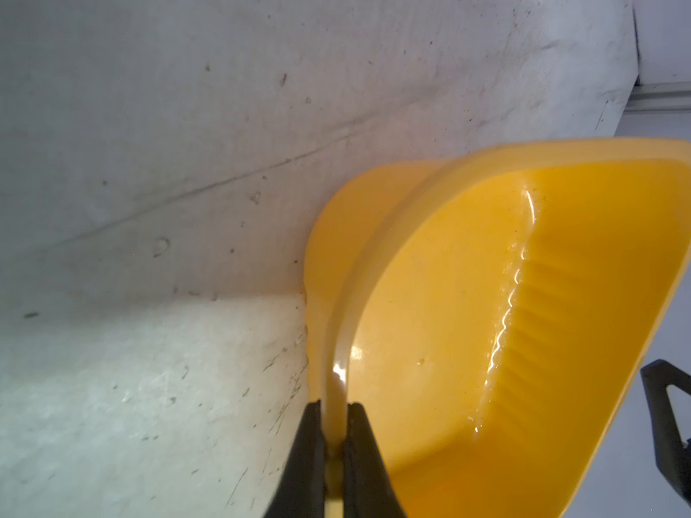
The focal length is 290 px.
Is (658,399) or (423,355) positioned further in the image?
(658,399)

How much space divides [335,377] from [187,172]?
2.74 inches

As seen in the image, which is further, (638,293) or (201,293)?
(638,293)

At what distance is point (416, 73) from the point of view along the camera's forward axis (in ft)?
0.44

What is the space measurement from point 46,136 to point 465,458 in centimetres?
27.8

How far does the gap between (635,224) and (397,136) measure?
11.2 cm

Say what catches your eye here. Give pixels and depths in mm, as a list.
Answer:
- box floor (446, 314): 169 mm

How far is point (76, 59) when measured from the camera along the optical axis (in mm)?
64

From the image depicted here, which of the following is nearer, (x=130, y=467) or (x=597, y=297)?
(x=130, y=467)

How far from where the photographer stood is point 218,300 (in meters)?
0.10

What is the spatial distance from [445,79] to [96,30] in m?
0.14

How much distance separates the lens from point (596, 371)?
0.16 metres

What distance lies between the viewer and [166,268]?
0.295 feet

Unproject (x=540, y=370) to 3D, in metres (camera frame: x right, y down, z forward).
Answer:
(0.122, 0.065, 0.186)

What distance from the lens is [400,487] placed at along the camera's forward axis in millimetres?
199

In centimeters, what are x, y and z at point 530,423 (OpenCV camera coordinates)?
(12.2, 10.2, 19.6)

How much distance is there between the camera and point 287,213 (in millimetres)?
112

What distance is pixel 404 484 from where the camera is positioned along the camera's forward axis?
202 millimetres
